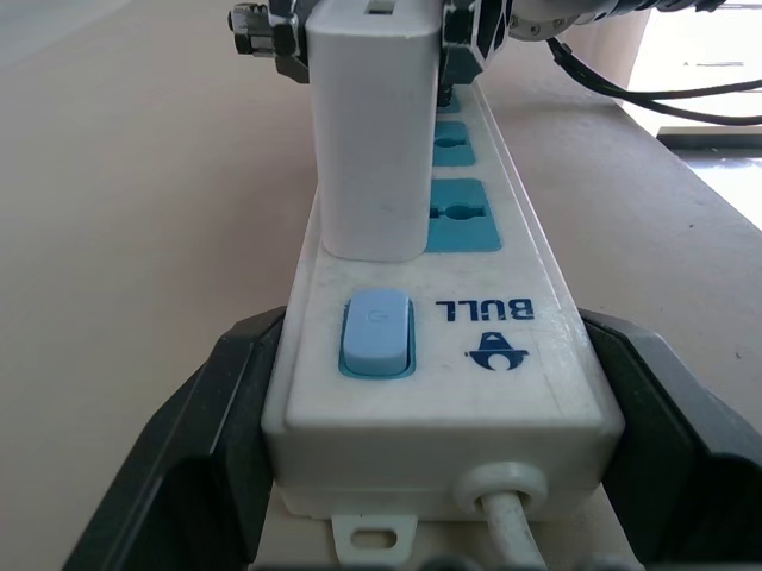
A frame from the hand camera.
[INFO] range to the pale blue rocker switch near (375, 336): 8.2 cm
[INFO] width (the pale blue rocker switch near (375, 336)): 1.2 cm
